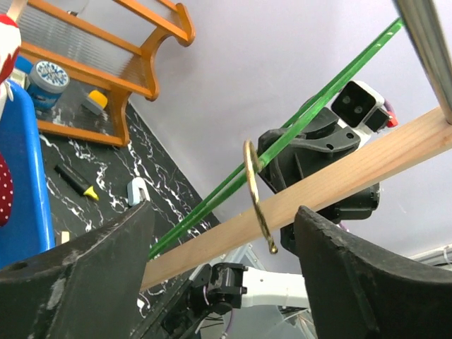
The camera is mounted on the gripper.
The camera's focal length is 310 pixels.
### A puck slides from the wooden strip at (426, 137) horizontally toward the right border of the image. Will it go over the image's central vertical line? Return JSON.
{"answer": "no"}

### To approach the wooden strip at (426, 137) from its side facing toward the gripper, should you come in from the left or right, in the camera's view? Return JSON.
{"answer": "left"}

